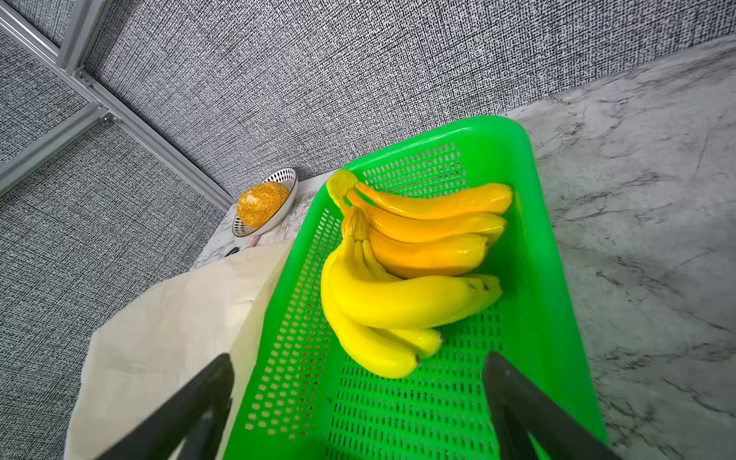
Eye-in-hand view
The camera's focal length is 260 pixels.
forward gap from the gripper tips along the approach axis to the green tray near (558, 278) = 68 mm.
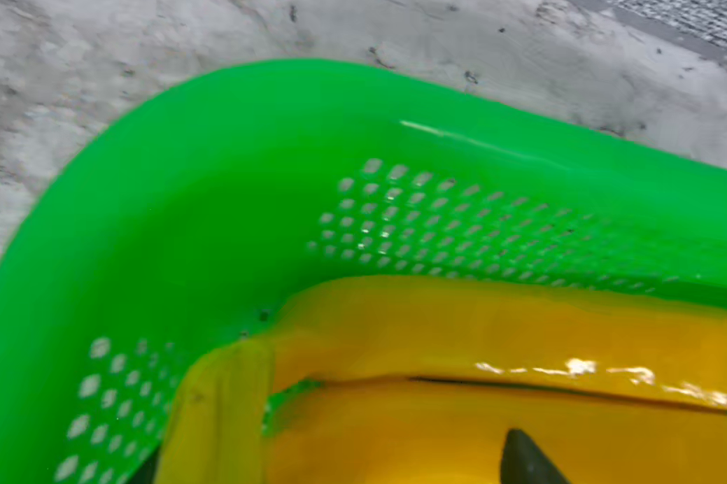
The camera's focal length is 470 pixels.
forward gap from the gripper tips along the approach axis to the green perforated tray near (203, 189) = 33 mm.
